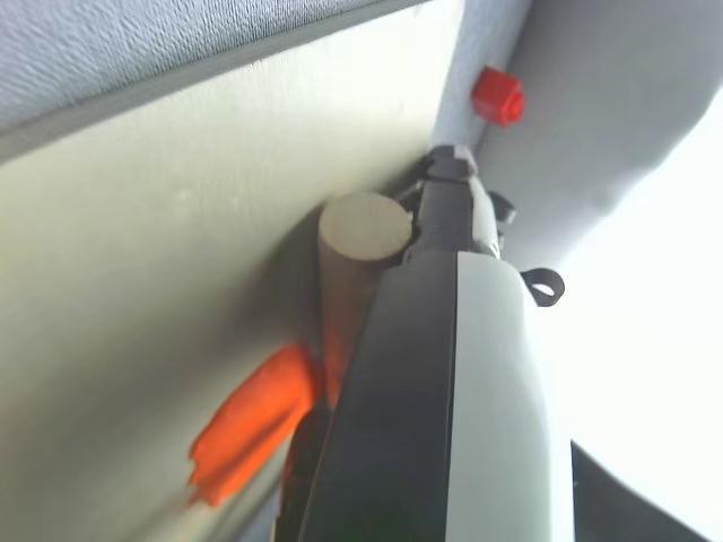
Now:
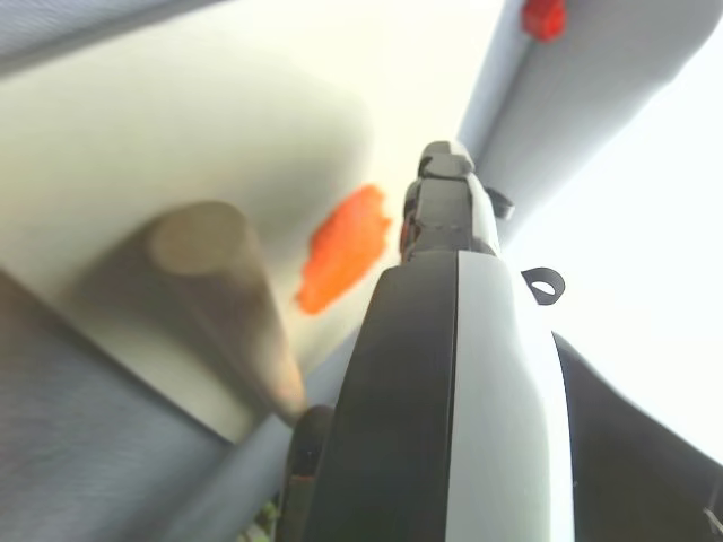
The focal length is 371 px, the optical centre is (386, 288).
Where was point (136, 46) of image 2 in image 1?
moved
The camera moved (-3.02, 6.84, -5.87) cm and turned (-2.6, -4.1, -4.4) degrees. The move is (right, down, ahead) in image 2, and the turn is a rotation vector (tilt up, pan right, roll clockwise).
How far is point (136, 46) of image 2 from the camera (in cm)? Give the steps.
Match in image 1: it moved, so can't triangulate
Depth ~ 7.3 cm
